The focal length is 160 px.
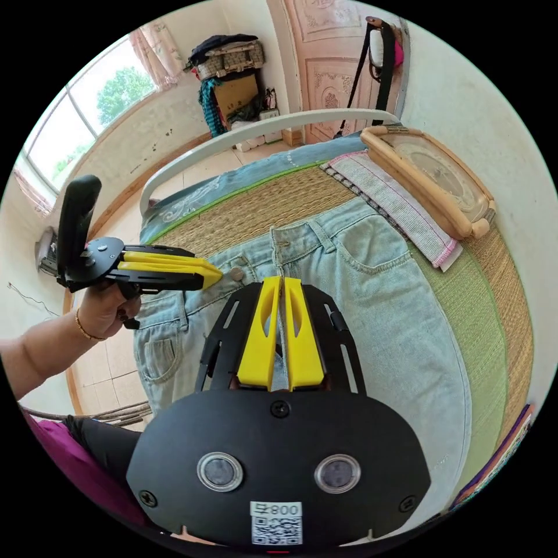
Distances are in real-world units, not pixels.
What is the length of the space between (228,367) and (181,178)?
1935mm

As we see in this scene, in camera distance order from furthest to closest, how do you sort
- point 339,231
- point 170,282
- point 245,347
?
point 339,231, point 170,282, point 245,347

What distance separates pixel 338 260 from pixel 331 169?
0.234 m

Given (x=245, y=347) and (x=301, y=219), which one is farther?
(x=301, y=219)

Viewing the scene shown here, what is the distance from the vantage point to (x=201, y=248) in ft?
0.913

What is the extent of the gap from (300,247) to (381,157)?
0.293m

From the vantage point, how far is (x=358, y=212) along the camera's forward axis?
241mm

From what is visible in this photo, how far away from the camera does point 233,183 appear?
0.323m

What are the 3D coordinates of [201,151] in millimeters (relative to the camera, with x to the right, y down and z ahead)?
(-178, -298, 270)

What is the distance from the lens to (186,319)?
8.83 inches

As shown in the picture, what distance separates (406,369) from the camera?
0.538 feet

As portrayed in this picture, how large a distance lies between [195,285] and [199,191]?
11.31 inches

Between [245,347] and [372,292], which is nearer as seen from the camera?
[245,347]

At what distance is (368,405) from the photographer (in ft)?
0.143

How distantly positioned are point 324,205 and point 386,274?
0.165 m

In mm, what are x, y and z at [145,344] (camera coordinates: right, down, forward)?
(-241, 105, 218)

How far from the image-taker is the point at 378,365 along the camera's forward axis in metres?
0.175

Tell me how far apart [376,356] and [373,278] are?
106 millimetres

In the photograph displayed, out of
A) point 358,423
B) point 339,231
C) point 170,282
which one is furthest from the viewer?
point 339,231

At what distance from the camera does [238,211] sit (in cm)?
29.6

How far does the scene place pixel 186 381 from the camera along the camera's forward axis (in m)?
0.189

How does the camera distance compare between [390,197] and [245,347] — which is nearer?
[245,347]

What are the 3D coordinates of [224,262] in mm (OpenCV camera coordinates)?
(-91, -36, 250)
